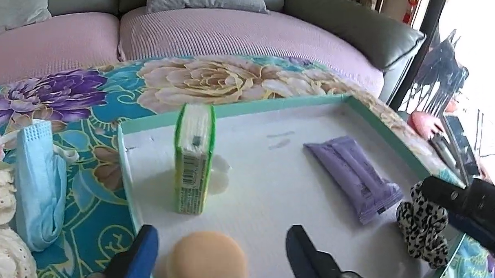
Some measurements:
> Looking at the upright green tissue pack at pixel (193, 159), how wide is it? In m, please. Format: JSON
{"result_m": 0.021}
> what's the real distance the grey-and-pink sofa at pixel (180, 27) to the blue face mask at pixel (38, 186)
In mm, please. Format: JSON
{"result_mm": 509}
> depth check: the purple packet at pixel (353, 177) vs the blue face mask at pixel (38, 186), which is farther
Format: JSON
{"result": "purple packet"}
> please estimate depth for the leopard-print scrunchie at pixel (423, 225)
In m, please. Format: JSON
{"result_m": 0.157}
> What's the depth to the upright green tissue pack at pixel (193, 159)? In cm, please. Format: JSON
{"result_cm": 14.0}
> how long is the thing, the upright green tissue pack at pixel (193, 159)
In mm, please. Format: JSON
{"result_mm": 79}
